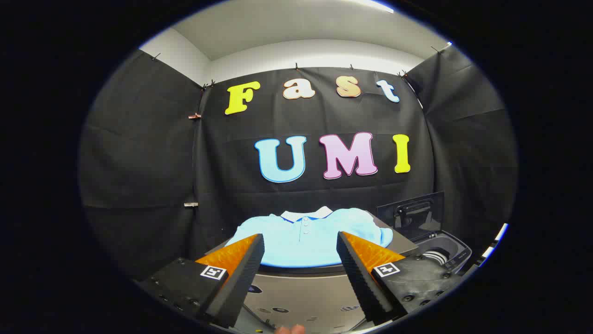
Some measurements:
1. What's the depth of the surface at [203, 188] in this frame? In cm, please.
93.9 centimetres
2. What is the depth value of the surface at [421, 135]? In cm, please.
91.7 centimetres
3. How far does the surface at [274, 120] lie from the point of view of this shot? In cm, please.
99.5 centimetres
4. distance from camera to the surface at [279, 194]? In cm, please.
95.4 centimetres
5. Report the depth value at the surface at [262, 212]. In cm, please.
95.1 centimetres
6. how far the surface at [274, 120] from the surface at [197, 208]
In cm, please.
91.4 centimetres
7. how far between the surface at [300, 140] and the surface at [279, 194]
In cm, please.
42.0 centimetres
